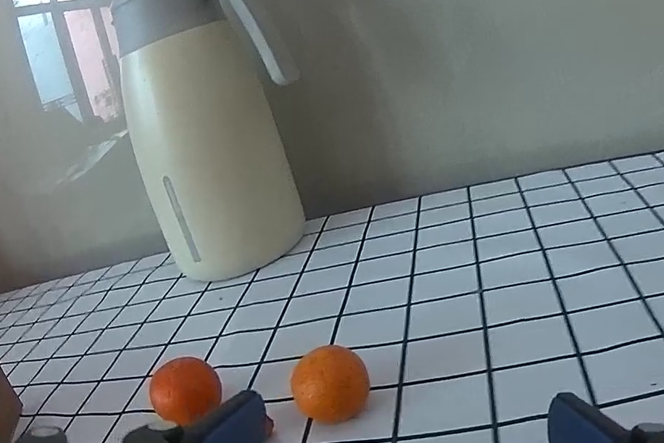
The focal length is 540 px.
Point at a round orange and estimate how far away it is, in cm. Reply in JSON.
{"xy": [330, 380], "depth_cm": 25.2}
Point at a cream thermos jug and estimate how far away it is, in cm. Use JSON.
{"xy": [204, 138], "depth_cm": 40.6}
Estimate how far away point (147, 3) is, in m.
0.360
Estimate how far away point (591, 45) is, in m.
0.472
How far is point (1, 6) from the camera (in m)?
0.473
